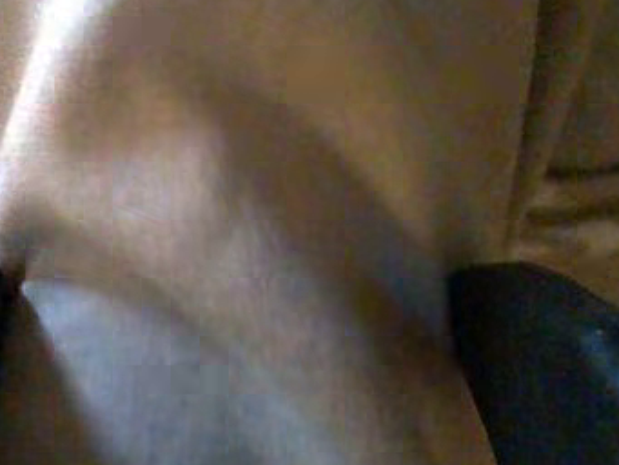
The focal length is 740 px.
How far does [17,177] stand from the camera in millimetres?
81

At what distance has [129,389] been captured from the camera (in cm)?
8.1

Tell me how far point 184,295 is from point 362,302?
2.1cm

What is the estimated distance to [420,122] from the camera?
0.089 m

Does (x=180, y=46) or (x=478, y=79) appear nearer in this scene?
(x=180, y=46)

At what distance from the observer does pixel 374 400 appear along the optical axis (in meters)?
0.082

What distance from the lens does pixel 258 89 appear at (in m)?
0.078

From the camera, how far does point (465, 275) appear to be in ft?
0.314

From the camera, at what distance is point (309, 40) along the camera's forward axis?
3.12 inches

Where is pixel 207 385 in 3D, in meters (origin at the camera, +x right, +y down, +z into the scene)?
(-0.012, 0.017, 0.081)

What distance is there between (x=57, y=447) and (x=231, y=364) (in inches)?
0.88

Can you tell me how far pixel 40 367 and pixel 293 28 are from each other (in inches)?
1.89

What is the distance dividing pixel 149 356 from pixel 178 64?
33 mm

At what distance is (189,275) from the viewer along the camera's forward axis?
0.264 feet

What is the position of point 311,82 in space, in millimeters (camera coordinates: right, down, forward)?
(0, -16, 80)

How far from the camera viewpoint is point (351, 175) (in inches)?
3.34

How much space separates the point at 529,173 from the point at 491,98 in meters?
0.033

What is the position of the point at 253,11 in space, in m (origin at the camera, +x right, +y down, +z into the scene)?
(-0.006, -0.023, 0.076)
